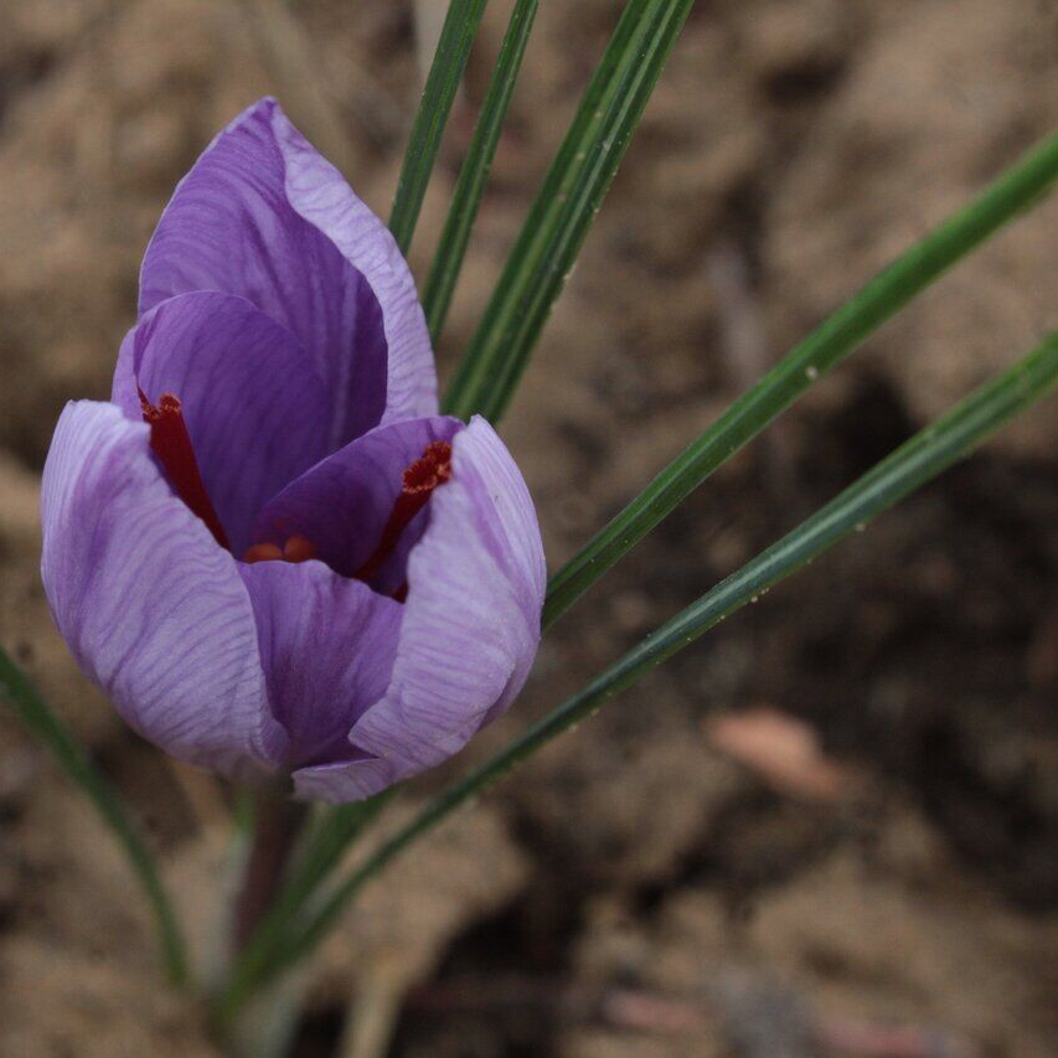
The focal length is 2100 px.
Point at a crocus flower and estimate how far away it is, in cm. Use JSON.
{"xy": [290, 494], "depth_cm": 14.2}
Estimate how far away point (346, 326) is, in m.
0.145
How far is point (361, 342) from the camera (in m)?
0.145
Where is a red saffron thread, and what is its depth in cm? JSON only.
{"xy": [179, 458], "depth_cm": 13.8}
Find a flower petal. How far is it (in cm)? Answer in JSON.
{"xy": [454, 623], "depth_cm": 12.4}
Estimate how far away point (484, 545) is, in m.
0.123
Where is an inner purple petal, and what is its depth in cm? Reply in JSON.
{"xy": [273, 266], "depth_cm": 14.2}
